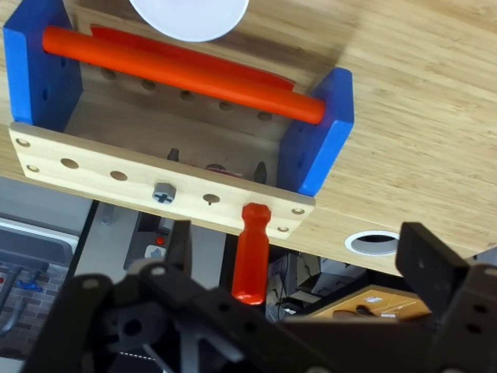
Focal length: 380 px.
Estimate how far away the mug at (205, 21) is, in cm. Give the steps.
True size: about 6.1 cm
Opposite edges: (144, 21), (240, 21)
Size in pixels = 240 - 144 = 96 px
Distance = focal length * true size / size in pixels = 380 * 6.1 / 96 = 24.1 cm
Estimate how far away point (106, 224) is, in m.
0.80
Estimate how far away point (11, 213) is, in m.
0.75
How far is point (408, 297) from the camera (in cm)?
113.8
